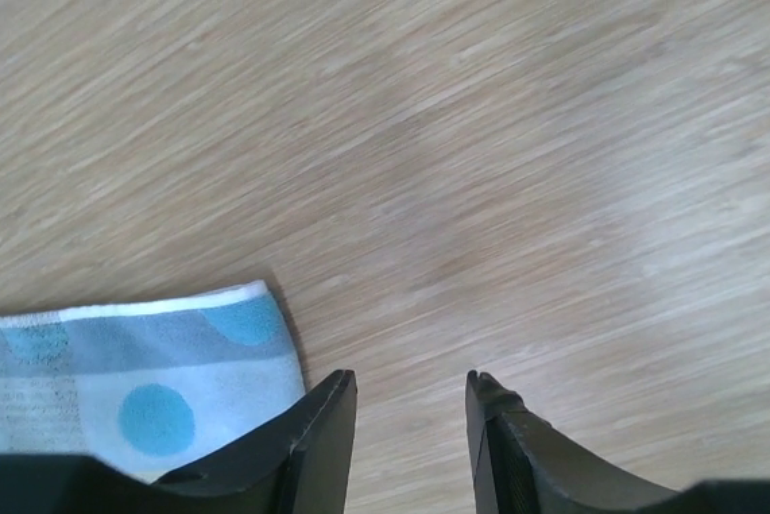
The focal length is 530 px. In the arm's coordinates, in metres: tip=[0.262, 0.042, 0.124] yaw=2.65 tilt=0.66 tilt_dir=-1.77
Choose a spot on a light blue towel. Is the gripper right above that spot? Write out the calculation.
Light blue towel: at (144, 386)
Going straight down, the gripper lands at: (463, 302)
Offset right in the picture ≈ -0.171 m
Offset up in the picture ≈ -0.053 m
Picture right, in the arm's axes = (cos(yaw), sin(yaw)) = (cos(2.65), sin(2.65)) = (-0.882, 0.472)
Picture up, in the arm's axes = (-sin(yaw), cos(yaw)) = (-0.472, -0.882)
Move = offset right × picture right + offset up × picture up = -0.171 × (-0.882, 0.472) + (-0.053) × (-0.472, -0.882) = (0.176, -0.034) m
New position = tip + move = (0.262, 0.042) + (0.176, -0.034) = (0.438, 0.008) m
Distance to move = √(0.176² + (-0.034)²) = 0.179 m
Lined up (within 0.02 m)? 0.179 ≥ 0.02, so no
